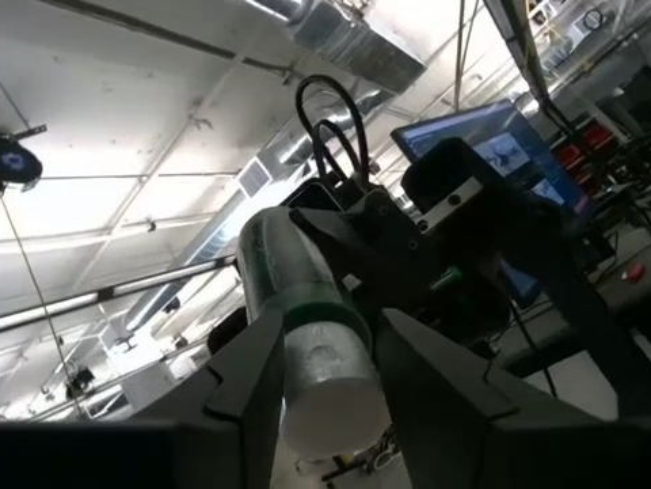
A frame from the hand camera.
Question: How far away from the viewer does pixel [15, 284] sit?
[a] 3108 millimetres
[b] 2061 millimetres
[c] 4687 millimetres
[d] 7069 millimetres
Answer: [a]

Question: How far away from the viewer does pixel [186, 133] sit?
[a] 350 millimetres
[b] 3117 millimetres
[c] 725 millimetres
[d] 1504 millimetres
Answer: [b]

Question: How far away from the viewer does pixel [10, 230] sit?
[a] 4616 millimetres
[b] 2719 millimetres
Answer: [b]

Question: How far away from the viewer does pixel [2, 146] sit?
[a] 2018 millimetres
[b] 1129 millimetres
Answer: [a]

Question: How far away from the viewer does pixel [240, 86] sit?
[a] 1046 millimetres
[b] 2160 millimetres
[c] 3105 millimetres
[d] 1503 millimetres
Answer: [c]

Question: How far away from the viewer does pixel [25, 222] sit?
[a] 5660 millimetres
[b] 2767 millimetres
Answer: [b]

